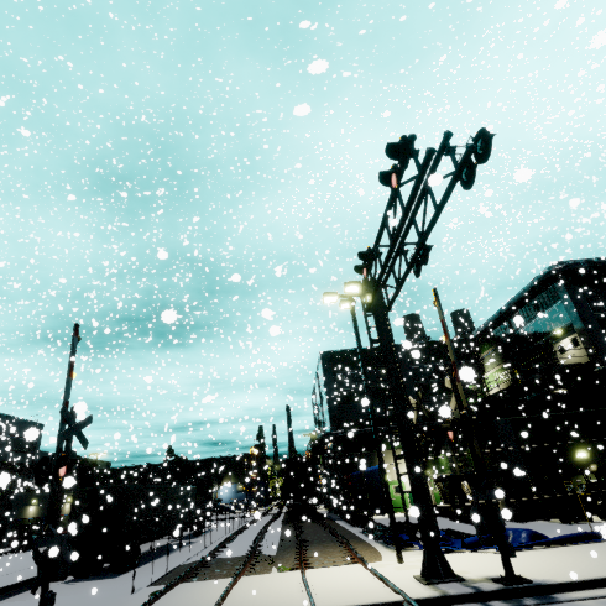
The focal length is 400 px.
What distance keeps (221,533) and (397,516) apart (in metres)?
15.1

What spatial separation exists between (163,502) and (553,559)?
23.0 m

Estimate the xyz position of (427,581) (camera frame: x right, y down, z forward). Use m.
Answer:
(3.13, 7.05, 11.01)

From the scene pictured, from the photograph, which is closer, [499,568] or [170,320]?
[170,320]

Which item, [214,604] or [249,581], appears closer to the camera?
[214,604]

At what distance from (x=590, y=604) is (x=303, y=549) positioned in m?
12.5

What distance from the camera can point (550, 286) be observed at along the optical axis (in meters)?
29.0

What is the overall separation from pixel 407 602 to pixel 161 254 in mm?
9476

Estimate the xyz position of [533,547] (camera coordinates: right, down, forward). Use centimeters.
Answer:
(773, 814, 1461)

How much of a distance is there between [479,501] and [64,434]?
446 inches

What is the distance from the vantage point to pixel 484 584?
1049 cm

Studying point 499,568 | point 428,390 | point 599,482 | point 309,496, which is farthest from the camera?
point 428,390

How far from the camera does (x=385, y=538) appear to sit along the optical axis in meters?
21.1

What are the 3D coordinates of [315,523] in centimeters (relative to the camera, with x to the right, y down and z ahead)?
(89, 1713, 3297)

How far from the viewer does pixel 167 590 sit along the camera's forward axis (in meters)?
13.1

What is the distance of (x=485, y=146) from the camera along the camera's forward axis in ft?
25.3

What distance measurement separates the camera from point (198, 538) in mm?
36338

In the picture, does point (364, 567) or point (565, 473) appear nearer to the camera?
point (364, 567)

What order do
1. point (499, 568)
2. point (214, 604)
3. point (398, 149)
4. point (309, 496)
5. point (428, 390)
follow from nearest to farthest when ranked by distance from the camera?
1. point (398, 149)
2. point (214, 604)
3. point (499, 568)
4. point (309, 496)
5. point (428, 390)

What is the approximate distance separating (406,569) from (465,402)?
5.70 meters

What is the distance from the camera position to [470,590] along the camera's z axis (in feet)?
32.6

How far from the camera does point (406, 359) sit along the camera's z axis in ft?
140

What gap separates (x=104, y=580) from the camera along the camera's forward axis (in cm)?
1958
